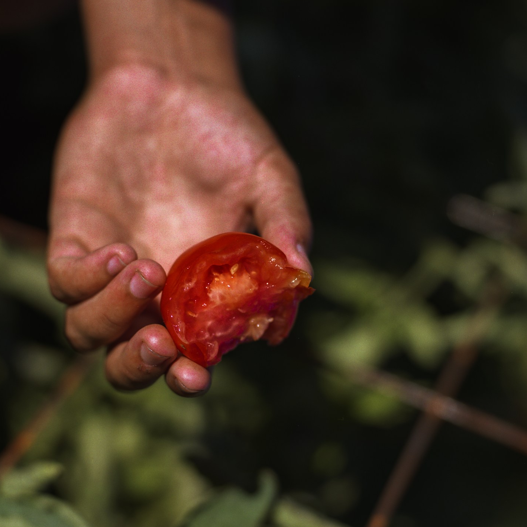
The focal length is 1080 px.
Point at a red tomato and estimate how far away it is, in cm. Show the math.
Pixel: (230, 296)
Edges: (165, 321), (304, 271)
Size in the image = √((304 - 165)² + (321 - 271)²) = 148 px
Actual size ≈ 5.2 cm
Depth = focal length · actual size / size in the image = 1080 · 5.2 / 148 = 37.9 cm
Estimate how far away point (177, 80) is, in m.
0.45
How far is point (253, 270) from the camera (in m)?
0.38
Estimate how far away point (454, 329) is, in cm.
57.4
